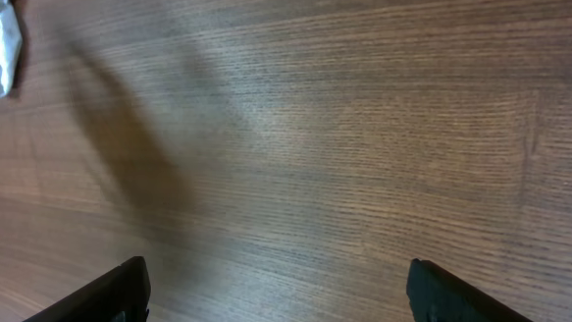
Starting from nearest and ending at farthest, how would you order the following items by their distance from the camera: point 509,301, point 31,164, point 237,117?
point 509,301 → point 237,117 → point 31,164

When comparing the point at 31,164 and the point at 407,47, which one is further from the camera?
the point at 31,164

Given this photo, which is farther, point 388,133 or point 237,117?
point 237,117

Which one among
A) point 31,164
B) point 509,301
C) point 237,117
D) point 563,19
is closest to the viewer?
point 563,19

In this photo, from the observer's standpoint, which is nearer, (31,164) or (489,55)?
(489,55)

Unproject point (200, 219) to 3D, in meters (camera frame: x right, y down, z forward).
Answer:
(-0.067, 0.046, 0.252)

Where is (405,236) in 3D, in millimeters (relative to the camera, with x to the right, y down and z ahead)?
(69, 43, 183)

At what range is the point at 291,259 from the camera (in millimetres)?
220

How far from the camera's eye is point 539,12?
0.464ft

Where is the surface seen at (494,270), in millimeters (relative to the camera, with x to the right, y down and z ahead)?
(110, 57, 166)

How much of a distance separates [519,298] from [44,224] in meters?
0.44

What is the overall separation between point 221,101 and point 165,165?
3.06 inches

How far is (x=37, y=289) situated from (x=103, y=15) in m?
0.34

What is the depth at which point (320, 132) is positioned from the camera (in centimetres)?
19.7

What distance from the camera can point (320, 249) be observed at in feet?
0.69

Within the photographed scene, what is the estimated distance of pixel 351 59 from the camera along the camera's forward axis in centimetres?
18.1

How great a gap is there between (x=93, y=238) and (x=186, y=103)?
18.9cm

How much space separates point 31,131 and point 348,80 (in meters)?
0.35

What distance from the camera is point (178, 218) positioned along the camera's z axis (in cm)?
26.3

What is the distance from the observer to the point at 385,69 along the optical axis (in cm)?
17.4

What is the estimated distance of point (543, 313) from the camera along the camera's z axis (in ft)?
0.52

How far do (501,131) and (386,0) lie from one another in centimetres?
8.9

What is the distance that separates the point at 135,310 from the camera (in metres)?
0.09
